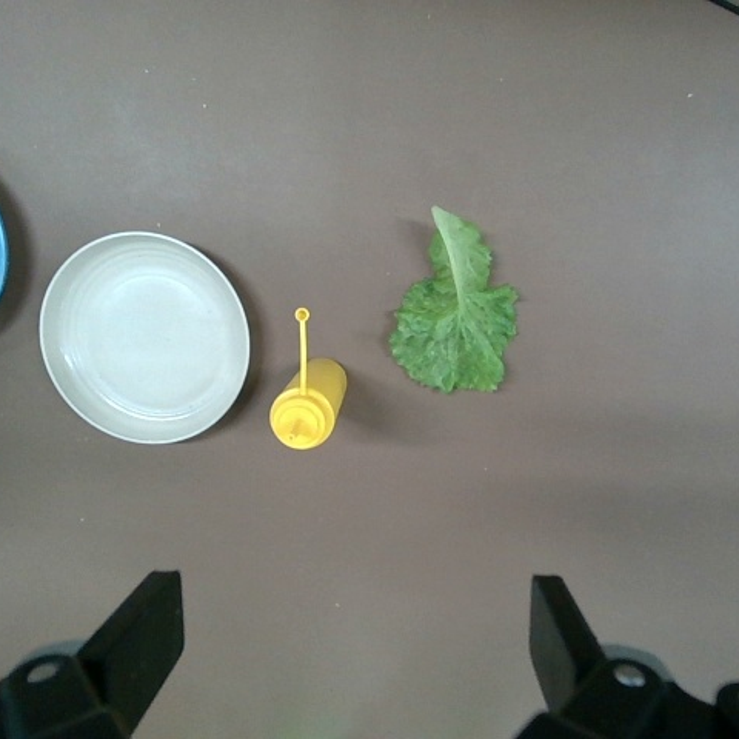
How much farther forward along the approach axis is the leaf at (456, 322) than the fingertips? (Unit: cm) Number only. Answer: 38.9
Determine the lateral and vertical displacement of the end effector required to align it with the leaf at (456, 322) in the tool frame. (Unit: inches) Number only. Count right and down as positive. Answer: (2.6, -2.4)
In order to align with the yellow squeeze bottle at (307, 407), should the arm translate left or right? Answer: left
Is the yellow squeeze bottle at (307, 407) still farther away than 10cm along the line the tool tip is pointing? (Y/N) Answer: Y
